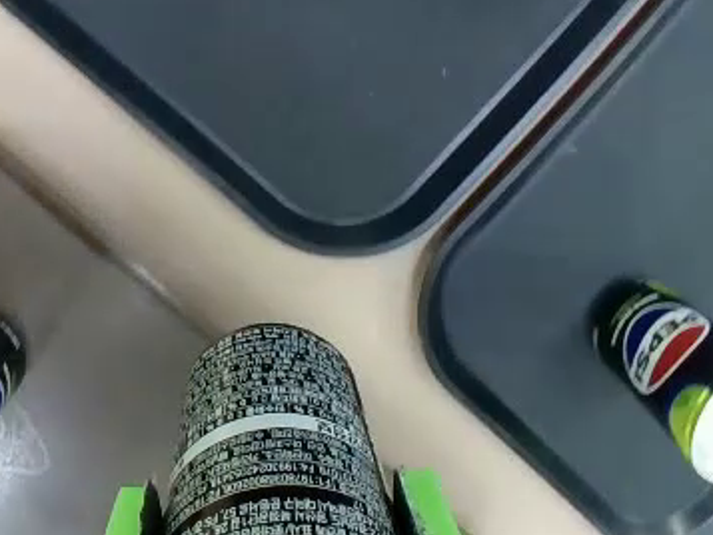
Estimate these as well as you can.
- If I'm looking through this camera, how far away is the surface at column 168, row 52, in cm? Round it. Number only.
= 31
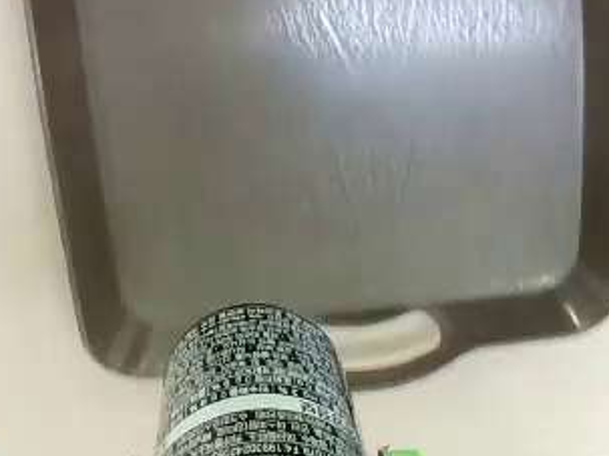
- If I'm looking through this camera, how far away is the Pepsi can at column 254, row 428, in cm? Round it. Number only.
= 14
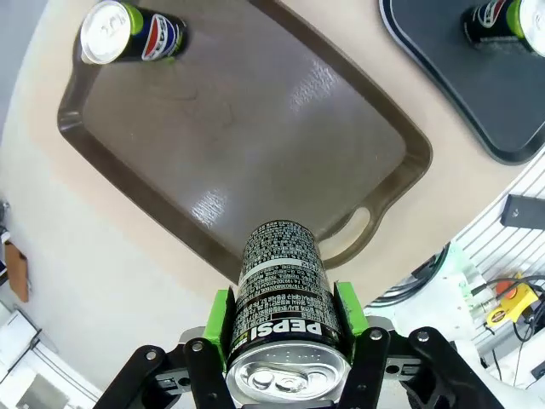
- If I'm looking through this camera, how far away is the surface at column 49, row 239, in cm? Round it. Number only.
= 48
